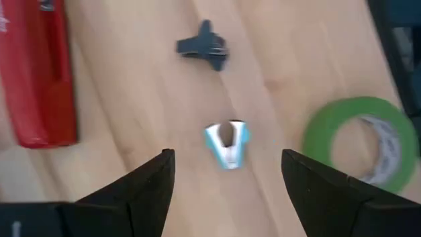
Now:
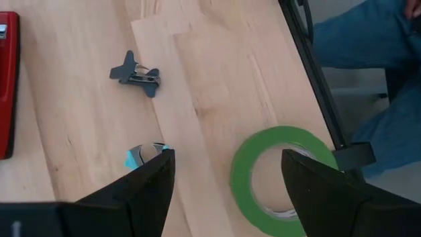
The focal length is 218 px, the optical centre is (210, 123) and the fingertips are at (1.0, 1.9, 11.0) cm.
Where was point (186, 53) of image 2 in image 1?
[251, 19]
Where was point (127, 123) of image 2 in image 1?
[196, 100]
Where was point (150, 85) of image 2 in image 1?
[217, 58]
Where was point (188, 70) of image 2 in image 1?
[255, 39]
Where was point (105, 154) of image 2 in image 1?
[176, 134]
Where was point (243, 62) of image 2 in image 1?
[312, 28]
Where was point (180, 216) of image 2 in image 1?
[255, 191]
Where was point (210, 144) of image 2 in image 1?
[282, 118]
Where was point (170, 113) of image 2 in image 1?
[240, 87]
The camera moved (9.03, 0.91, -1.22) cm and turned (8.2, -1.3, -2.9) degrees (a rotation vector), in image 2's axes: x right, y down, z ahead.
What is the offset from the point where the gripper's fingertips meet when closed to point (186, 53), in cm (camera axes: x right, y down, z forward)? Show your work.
Same point in image 1: (251, 19)
Lens distortion: small
With the camera's turn undone = (251, 19) rotated by (-8.2, 1.3, 2.9) degrees = (258, 57)
Disparity in x = 258 − 186 = 72 px
Pixels from centre = 258 − 210 = 48 px
Depth = (focal length × move right − pixels from centre × move ahead) ÷ disparity = (218 × 9.03 − 48 × (-1.22)) ÷ 72 = (1968.54 − (-58.56)) ÷ 72 = 2027.1 ÷ 72 = 28.2 cm
Right of the camera = (x − centre x) × depth ÷ focal length = (186 − 210) × 28.2 ÷ 218 = -3.1 cm
Down from the camera = (y − centre y) × depth ÷ focal length = (53 − 123) × 28.2 ÷ 218 = -9.1 cm
From the fingertips = (right, down, depth) − fingertips = (-3.1, -9.1, 28.2) − (1.0, 1.9, 11.0) = (-4.1, -11.0, 17.2) cm
Between the fingers? no
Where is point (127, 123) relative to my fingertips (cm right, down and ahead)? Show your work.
Same point in image 1: (196, 100)
Lens distortion: small
With the camera's turn undone = (196, 100) rotated by (-8.2, 1.3, 2.9) degrees = (201, 131)
Disparity in x = 201 − 127 = 74 px
Pixels from centre = 201 − 210 = -9 px
Depth = (focal length × move right − pixels from centre × move ahead) ÷ disparity = (218 × 9.03 − (-9) × (-1.22)) ÷ 74 = (1968.54 − 10.98) ÷ 74 = 1957.56 ÷ 74 = 26.5 cm
Right of the camera = (x − centre x) × depth ÷ focal length = (127 − 210) × 26.5 ÷ 218 = -10.1 cm
Down from the camera = (y − centre y) × depth ÷ focal length = (123 − 123) × 26.5 ÷ 218 = 0.0 cm
From the fingertips = (right, down, depth) − fingertips = (-10.1, 0.0, 26.5) − (1.0, 1.9, 11.0) = (-11.1, -1.9, 15.5) cm
Between the fingers? no
